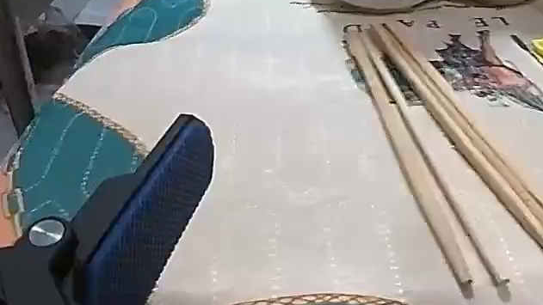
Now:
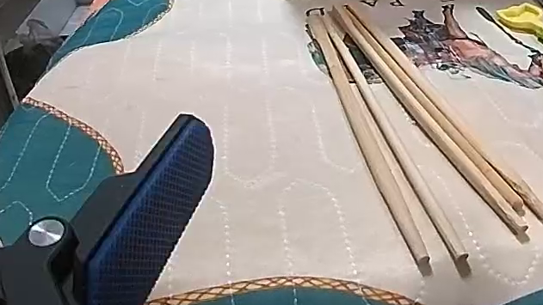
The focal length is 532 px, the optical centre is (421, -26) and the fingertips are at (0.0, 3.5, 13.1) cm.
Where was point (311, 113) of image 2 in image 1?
[353, 131]
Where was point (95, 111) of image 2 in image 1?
[132, 113]
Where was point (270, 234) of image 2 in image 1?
[318, 250]
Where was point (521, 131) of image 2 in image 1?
out of view
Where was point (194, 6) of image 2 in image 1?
[230, 13]
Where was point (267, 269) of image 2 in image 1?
[314, 285]
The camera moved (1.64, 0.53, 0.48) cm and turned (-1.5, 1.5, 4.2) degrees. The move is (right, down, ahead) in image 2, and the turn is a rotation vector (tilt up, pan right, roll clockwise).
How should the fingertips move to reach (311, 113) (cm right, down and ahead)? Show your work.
Match in image 1: (353, 131)
Lens distortion: small
With the camera's turn undone = (353, 131) rotated by (1.5, -1.5, -4.2) degrees = (351, 122)
Disparity in x = 351 - 311 = 40 px
Pixels from centre = 351 - 421 = -70 px
Depth = (focal length * move right - pixels from centre * move ahead) / disparity = (532 * 1.64 - (-70) * 0.48) / 40 = (872.48 - (-33.6)) / 40 = 906.08 / 40 = 22.7 cm
Right of the camera ~ -4.9 cm
Down from the camera ~ 6.2 cm
From the fingertips = (right, down, depth) - fingertips = (-4.9, 6.2, 22.7) - (0.0, 3.5, 13.1) = (-4.9, 2.7, 9.6) cm
Between the fingers? no
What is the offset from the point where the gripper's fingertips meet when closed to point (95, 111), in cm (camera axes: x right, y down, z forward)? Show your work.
Match in image 1: (132, 113)
Lens distortion: too large to triangulate
Estimated depth ~ 20.5 cm
Right of the camera ~ -14.9 cm
Down from the camera ~ 6.3 cm
From the fingertips = (right, down, depth) - fingertips = (-14.9, 6.3, 20.5) - (0.0, 3.5, 13.1) = (-14.9, 2.8, 7.4) cm
Between the fingers? no
